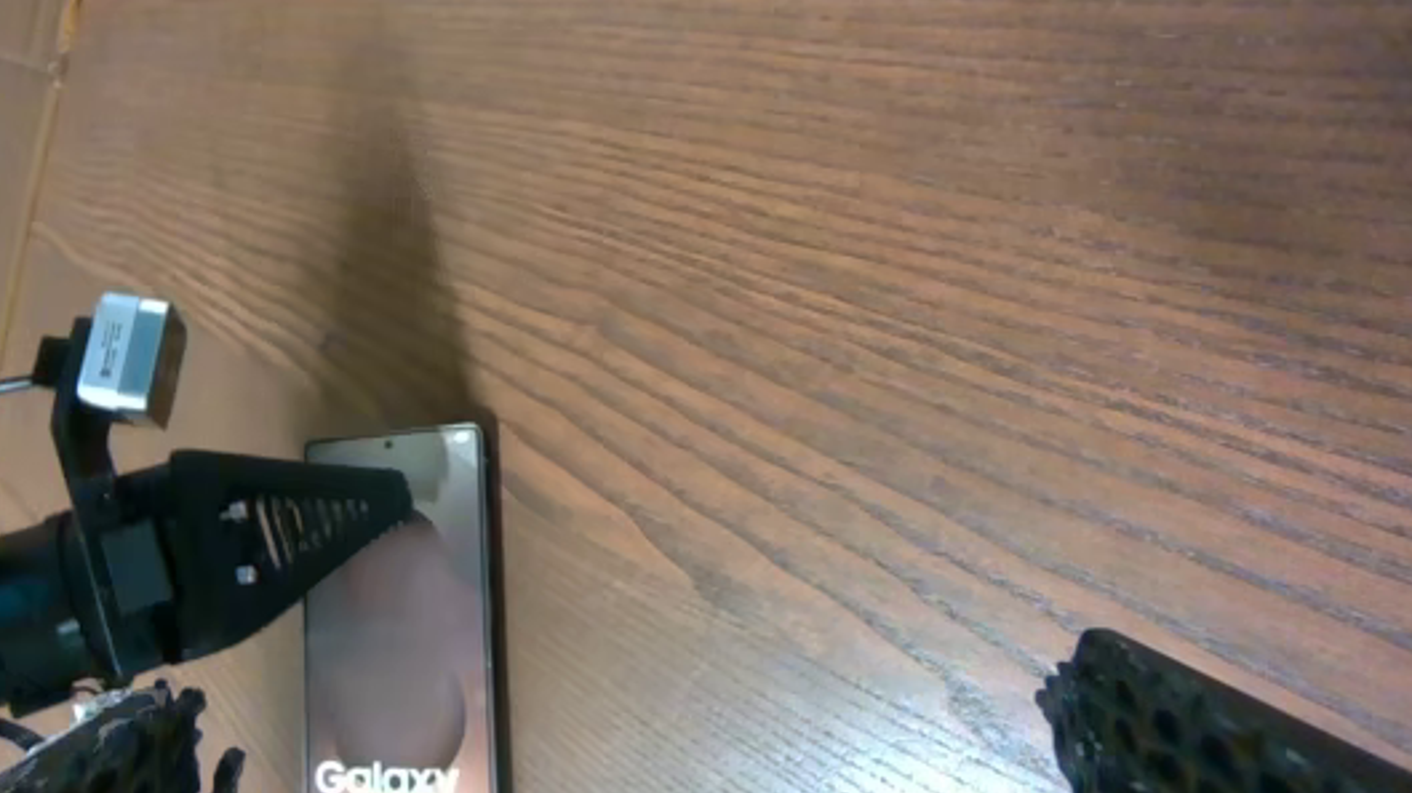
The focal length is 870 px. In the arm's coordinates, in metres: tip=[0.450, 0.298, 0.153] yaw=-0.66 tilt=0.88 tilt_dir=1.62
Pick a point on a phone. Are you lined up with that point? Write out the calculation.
Phone: pixel (404, 759)
Going straight down, the gripper lands at: (987, 659)
Gap right in the image ≈ -0.210 m
Gap up in the image ≈ -0.048 m
Image right, in the arm's axes = (cos(yaw), sin(yaw)) = (cos(-0.66), sin(-0.66)) = (0.790, -0.613)
Image up, in the arm's axes = (-sin(yaw), cos(yaw)) = (0.613, 0.790)
Move = gap right * image right + gap up * image up = -0.210 * (0.790, -0.613) + (-0.048) * (0.613, 0.790) = (-0.195, 0.091) m
New position = tip + move = (0.450, 0.298) + (-0.195, 0.091) = (0.255, 0.389) m
Distance to move = sqrt((-0.195)^2 + 0.091^2) = 0.215 m
Lined up (within 0.02 m)? 0.215 >= 0.02, so no
